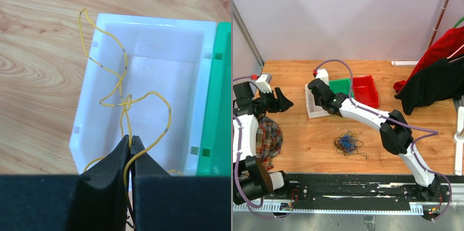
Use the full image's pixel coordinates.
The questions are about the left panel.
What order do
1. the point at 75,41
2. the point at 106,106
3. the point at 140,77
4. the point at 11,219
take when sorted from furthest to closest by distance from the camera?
the point at 75,41, the point at 140,77, the point at 106,106, the point at 11,219

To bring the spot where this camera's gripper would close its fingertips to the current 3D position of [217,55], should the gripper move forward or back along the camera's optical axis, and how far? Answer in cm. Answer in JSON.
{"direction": "forward", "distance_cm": 3.2}

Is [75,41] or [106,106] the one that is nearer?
[106,106]

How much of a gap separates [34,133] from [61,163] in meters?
0.059

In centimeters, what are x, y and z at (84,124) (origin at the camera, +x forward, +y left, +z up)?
(20.6, 2.9, -0.9)

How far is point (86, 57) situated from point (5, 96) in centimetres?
13.4

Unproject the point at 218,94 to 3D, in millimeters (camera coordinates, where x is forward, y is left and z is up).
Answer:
(175, -92, 18)

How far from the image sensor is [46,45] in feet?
1.062

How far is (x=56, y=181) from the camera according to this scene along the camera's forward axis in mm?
35

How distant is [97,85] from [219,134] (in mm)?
156

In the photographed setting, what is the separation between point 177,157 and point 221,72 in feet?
0.384

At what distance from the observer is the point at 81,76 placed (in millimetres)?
301

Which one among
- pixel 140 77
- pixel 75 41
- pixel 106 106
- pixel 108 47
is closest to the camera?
pixel 108 47

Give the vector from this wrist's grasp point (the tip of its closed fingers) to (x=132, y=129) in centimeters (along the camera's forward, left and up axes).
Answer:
(12.0, -1.0, 0.1)

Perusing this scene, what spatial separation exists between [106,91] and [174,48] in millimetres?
93

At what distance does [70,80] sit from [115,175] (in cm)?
24.4

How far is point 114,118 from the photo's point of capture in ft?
0.906

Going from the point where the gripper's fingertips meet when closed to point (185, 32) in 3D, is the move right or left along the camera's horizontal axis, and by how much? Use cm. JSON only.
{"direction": "right", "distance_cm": 5.7}

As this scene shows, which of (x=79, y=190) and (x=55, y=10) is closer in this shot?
(x=79, y=190)

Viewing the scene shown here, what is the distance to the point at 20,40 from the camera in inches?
13.23

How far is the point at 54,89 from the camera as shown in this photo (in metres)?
0.308

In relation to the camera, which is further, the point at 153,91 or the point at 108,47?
the point at 153,91

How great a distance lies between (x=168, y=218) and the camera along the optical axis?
0.030m

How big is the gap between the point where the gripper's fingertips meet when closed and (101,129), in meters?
0.107

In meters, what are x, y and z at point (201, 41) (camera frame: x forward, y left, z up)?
(0.203, -0.088, 0.076)

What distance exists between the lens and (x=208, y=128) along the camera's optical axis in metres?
0.173

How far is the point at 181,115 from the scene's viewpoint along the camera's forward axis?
0.255 meters
